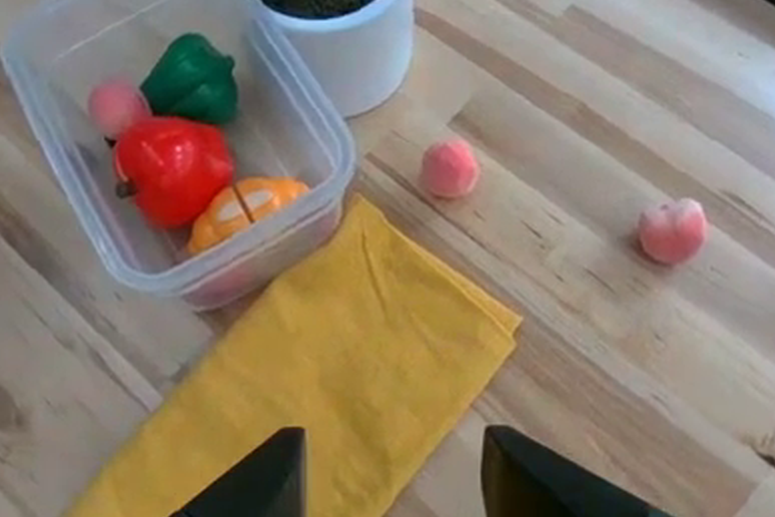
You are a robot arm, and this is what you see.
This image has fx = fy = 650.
Is 14 cm forward too far, in the sense that the gripper's fingertips would go past the white pot @ 353,47? Reply YES or NO. NO
in the photo, does the white pot @ 353,47 have to go down or up to get to the yellow cloth @ 365,349? down
Would a 28 cm forward shift leave the gripper's fingertips short of the yellow cloth @ 365,349? Reply YES or NO. NO
